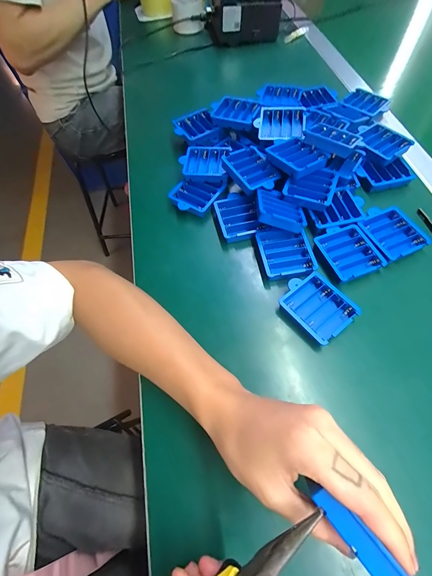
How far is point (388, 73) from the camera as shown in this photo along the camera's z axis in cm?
164.9

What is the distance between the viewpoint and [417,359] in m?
0.290

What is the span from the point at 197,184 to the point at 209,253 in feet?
0.384

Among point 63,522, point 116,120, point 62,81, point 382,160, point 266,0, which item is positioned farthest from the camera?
point 116,120

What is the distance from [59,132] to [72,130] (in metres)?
0.035

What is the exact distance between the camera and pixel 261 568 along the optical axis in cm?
16.1

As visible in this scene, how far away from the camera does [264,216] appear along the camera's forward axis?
0.331 m

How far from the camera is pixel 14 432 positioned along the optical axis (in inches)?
14.32

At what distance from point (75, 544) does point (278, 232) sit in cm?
46.7

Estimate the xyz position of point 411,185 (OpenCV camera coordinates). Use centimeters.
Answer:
(28.7, -15.0, 40.1)

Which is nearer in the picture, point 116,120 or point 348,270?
point 348,270

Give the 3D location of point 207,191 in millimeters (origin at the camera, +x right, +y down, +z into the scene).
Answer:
(-13, -142, 403)

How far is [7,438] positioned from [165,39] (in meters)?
0.801

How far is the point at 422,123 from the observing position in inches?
35.11

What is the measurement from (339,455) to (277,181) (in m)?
0.332

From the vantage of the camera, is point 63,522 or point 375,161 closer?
point 63,522

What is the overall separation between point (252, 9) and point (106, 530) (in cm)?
89.1

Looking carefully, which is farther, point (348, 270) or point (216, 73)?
point (216, 73)

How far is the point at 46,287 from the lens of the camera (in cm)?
25.9

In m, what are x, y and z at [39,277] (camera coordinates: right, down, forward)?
(-0.169, -0.010, 0.261)

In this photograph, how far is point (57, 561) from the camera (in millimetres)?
325

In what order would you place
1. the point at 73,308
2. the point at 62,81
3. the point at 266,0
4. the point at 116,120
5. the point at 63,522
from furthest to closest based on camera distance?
the point at 116,120
the point at 62,81
the point at 266,0
the point at 63,522
the point at 73,308

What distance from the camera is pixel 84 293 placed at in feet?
0.912
